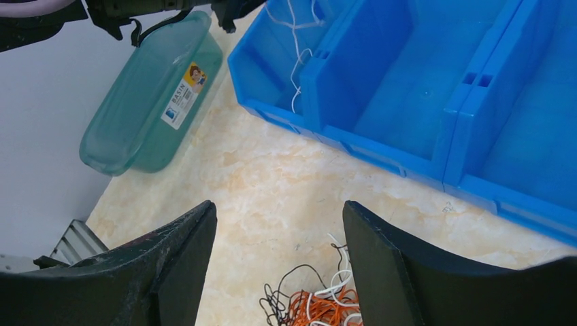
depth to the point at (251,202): 42.4 centimeters.
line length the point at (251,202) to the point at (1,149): 50.6 centimeters.
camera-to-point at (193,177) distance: 51.3 centimeters.
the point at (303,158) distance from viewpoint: 41.0 centimeters.
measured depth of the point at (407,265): 7.4 centimeters.
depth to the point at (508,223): 26.2 centimeters.
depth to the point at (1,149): 54.5 centimeters.
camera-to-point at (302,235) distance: 36.1 centimeters.
